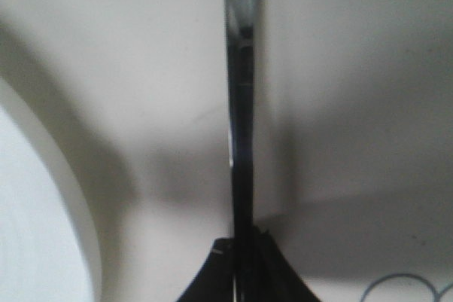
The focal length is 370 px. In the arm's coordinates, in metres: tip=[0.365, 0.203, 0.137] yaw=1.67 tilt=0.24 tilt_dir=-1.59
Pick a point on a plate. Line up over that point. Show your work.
Plate: pixel (49, 248)
Where the gripper would land: (253, 251)
Gap right in the picture: about -0.080 m
Gap up in the picture: about -0.007 m
Picture right, in the arm's axes = (cos(yaw), sin(yaw)) = (cos(1.67), sin(1.67)) = (-0.099, 0.995)
Picture up, in the arm's axes = (-sin(yaw), cos(yaw)) = (-0.995, -0.099)
Move = gap right * picture right + gap up * picture up = -0.080 * (-0.099, 0.995) + (-0.007) * (-0.995, -0.099) = (0.015, -0.079) m
Goal = tip + move = (0.365, 0.203) + (0.015, -0.079) = (0.380, 0.124) m
Distance to move = sqrt(0.015^2 + (-0.079)^2) = 0.080 m
Lined up before the move (within 0.02 m)? 0.080 >= 0.02, so no
